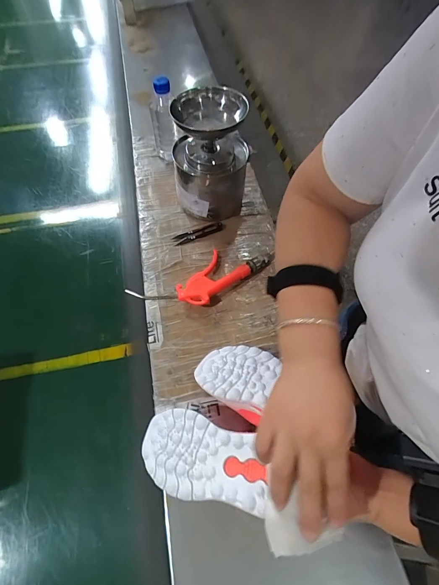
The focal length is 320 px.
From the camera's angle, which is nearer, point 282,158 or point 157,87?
point 157,87

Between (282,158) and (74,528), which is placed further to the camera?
(282,158)

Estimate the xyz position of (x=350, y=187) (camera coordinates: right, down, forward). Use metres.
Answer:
(0.121, -0.097, 0.294)

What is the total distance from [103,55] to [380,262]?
1422mm

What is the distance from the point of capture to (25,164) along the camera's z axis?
83.2 centimetres

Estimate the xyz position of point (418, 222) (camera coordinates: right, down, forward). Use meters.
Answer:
(0.143, -0.051, 0.228)

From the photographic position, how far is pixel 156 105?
0.681 metres

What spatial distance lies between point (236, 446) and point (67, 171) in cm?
77.1

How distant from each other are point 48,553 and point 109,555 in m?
0.077

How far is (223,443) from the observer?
35.6 centimetres

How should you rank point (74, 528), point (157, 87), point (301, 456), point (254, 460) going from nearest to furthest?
1. point (301, 456)
2. point (254, 460)
3. point (74, 528)
4. point (157, 87)

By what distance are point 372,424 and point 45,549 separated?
1.486 ft

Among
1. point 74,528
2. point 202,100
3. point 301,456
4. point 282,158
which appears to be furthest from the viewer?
point 282,158

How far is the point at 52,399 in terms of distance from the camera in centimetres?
49.9

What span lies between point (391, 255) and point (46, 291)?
2.034 ft

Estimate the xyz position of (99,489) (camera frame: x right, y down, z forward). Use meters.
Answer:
(-0.165, 0.270, 0.434)

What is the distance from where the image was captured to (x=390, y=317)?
258 millimetres

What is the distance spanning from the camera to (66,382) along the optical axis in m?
0.510

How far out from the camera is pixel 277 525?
0.914ft

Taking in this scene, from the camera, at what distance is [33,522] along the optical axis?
1.358 feet

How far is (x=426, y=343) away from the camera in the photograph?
225 mm

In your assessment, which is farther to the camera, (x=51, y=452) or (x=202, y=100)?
(x=202, y=100)
